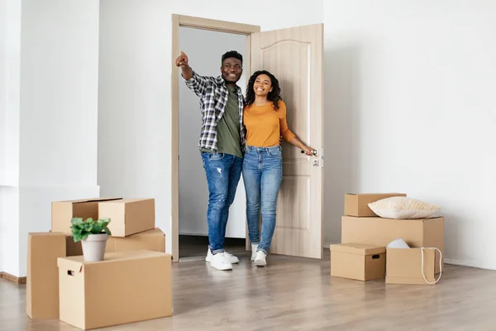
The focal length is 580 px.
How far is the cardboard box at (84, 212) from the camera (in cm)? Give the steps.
Edge pixels: (51, 204), (121, 198)
Actual size ≈ 35.8 cm
Size in pixels = sqrt((121 - 51)^2 + (204 - 198)^2) = 70 px
Distance = focal length * actual size / size in pixels = 580 * 35.8 / 70 = 296.6 cm
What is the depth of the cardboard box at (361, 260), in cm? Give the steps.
Edge pixels: (330, 262), (385, 262)
Actual size ≈ 35.1 cm
Size in pixels = 385 - 330 = 55 px
Distance = focal length * actual size / size in pixels = 580 * 35.1 / 55 = 370.1 cm
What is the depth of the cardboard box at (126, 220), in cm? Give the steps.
Edge pixels: (98, 217), (155, 215)
Actual size ≈ 28.8 cm
Size in pixels = sqrt((155 - 98)^2 + (217 - 215)^2) = 57 px
Distance = focal length * actual size / size in pixels = 580 * 28.8 / 57 = 293.1 cm
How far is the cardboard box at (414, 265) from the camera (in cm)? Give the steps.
Edge pixels: (385, 265), (443, 265)
Actual size ≈ 35.0 cm
Size in pixels = 443 - 385 = 58 px
Distance = focal length * actual size / size in pixels = 580 * 35.0 / 58 = 350.0 cm
